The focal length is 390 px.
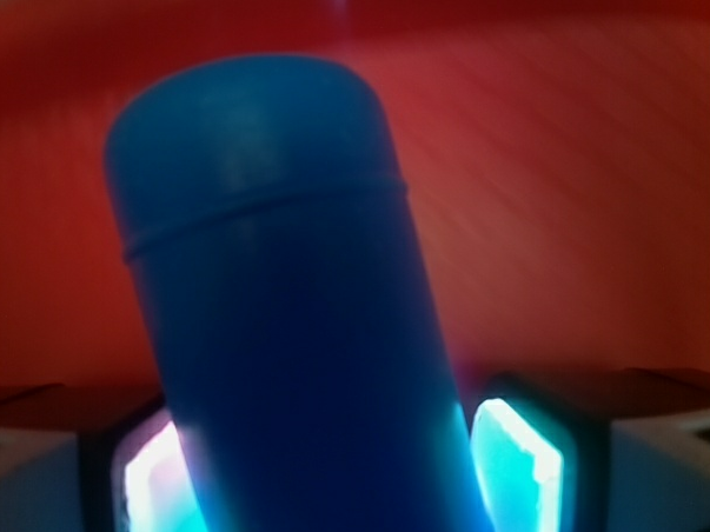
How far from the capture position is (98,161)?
0.331 ft

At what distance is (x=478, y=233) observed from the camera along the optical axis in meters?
0.10

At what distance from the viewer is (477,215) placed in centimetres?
10.2

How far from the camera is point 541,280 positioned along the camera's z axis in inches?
4.05

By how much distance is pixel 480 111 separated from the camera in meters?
0.10

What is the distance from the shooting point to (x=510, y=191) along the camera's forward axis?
102 mm

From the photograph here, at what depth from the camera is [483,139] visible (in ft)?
0.33
